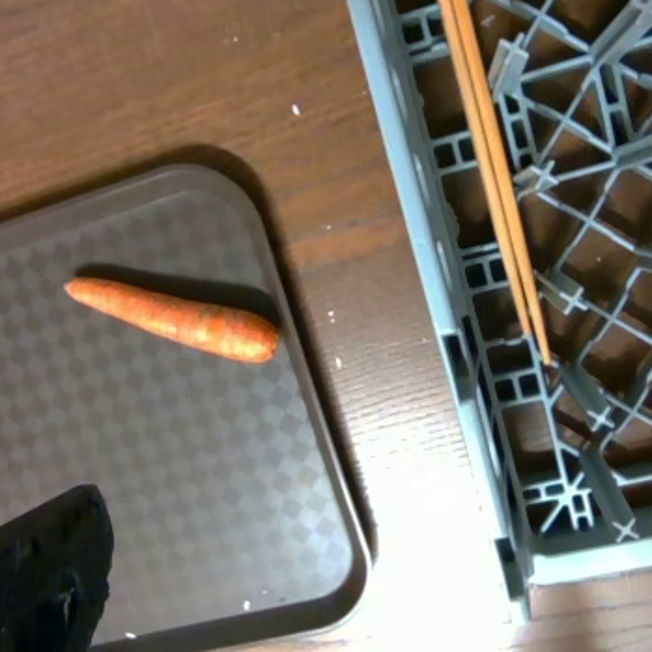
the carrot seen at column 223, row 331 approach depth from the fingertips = 0.24 m
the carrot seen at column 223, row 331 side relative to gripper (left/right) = left
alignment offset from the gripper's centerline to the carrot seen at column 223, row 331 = 0.10 m left, 0.08 m down
